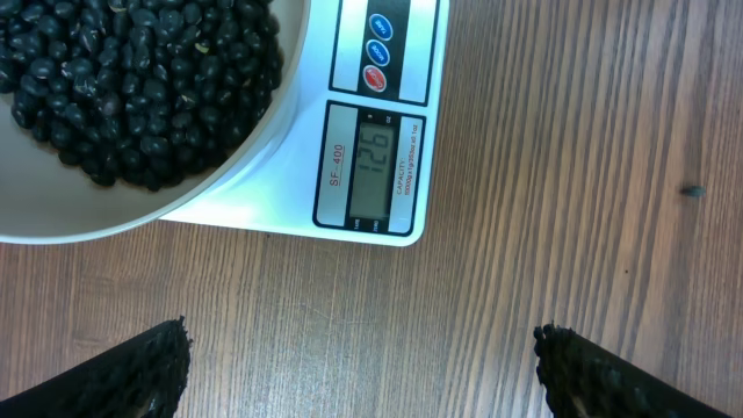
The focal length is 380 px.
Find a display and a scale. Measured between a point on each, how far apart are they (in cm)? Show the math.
Display: at (373, 184), depth ≈ 20.5 cm
Scale: at (339, 187), depth ≈ 20.2 cm
Difference in the image plane ≈ 1.8 cm
Depth difference = 20.5 - 20.2 = 0.3 cm
Total distance = √(difference in the image plane² + depth difference²) = √(1.8² + 0.3²) = 1.8 cm
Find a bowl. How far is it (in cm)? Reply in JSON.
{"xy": [58, 209], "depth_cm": 14.5}
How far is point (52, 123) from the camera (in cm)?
16.7
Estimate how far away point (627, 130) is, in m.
0.230
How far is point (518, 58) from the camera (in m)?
0.227
